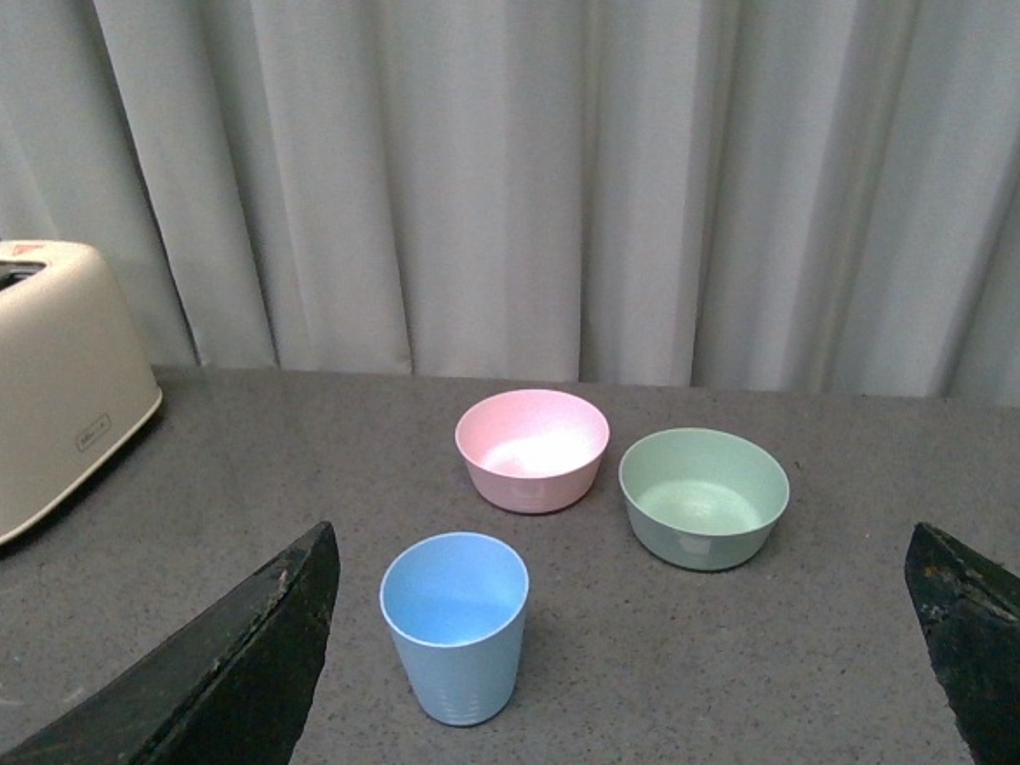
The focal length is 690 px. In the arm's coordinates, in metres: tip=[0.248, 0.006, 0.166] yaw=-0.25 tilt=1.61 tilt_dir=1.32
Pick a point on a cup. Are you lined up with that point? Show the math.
Cup: at (456, 590)
Spot straight below the gripper: below the image
Gap right in the image ~ -0.071 m
Gap up in the image ~ 0.226 m
Image right, in the arm's axes = (cos(yaw), sin(yaw)) = (cos(-0.25), sin(-0.25)) = (0.969, -0.247)
Image up, in the arm's axes = (-sin(yaw), cos(yaw)) = (0.247, 0.969)
Move = gap right * image right + gap up * image up = -0.071 * (0.969, -0.247) + 0.226 * (0.247, 0.969) = (-0.013, 0.237) m
Goal = tip + move = (0.248, 0.006) + (-0.013, 0.237) = (0.235, 0.243) m
Length of the move = sqrt((-0.013)**2 + 0.237**2) = 0.237 m
Lined up (within 0.02 m)? 0.237 >= 0.02, so no
